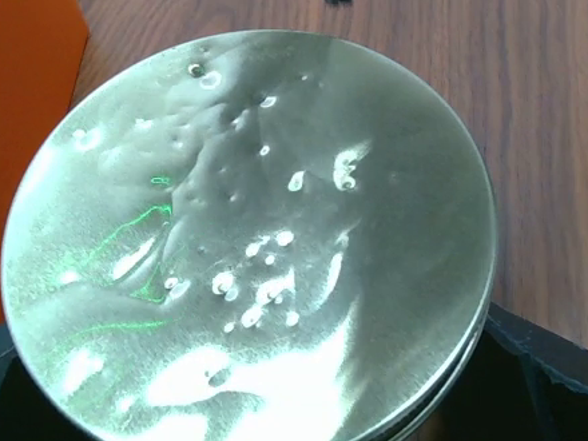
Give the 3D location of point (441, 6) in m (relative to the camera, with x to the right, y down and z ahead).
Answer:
(0.066, -0.096, 0.225)

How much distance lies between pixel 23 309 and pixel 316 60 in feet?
0.215

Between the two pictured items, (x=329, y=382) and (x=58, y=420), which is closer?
(x=329, y=382)

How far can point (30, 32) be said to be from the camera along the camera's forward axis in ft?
0.597

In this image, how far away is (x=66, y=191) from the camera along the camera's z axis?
3.51 inches

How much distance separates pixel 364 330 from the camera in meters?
0.074

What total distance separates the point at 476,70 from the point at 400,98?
0.419 ft

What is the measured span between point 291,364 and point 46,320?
0.037 meters

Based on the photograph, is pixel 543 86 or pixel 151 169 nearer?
pixel 151 169

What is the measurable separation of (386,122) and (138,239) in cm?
4.6

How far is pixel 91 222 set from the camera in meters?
0.086

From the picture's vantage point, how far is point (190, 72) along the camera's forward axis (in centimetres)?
10.0

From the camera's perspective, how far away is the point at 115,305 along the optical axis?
79 millimetres

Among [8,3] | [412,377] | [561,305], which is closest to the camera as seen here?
[412,377]

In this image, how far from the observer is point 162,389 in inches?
2.84

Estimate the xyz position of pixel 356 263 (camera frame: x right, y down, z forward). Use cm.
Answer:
(0.9, 0.6, 7.9)

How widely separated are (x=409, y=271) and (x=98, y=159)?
56mm

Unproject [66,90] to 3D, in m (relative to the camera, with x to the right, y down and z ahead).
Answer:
(-0.091, -0.052, 0.207)

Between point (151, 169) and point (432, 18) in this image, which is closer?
point (151, 169)

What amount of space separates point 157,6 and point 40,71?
0.248ft

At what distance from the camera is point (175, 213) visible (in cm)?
8.5

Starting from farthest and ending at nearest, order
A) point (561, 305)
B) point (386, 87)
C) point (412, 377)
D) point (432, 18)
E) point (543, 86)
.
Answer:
point (432, 18), point (543, 86), point (561, 305), point (386, 87), point (412, 377)

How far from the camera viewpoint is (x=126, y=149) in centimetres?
9.2
